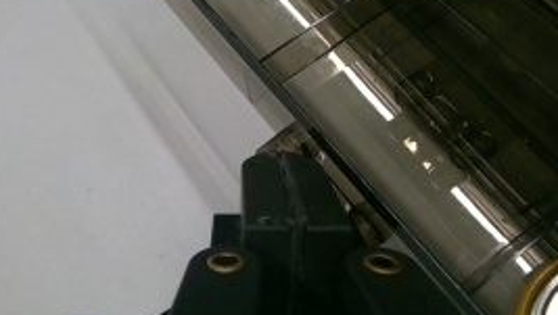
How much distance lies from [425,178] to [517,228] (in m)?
0.03

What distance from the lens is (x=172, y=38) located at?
7.29 inches

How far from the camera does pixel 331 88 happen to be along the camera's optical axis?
17.4cm

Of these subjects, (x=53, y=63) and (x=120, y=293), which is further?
(x=53, y=63)

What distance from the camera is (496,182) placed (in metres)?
0.15

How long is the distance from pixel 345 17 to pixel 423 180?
72 mm

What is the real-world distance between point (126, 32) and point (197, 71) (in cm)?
3.9

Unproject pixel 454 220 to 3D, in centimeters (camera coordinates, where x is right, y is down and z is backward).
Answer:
(5.6, 2.0, -15.2)

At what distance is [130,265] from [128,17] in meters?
0.11

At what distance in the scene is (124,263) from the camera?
5.92 inches

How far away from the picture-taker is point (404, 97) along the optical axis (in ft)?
0.56

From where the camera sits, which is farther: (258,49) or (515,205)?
(258,49)

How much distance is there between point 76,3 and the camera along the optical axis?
0.19 m

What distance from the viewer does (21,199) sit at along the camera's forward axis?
0.524 ft

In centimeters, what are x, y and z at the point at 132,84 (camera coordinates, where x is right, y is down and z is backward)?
(-5.9, -2.9, -17.7)

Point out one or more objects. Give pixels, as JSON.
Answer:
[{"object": "small knob", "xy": [291, 149]}]

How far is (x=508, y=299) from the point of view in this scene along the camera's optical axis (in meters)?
0.13
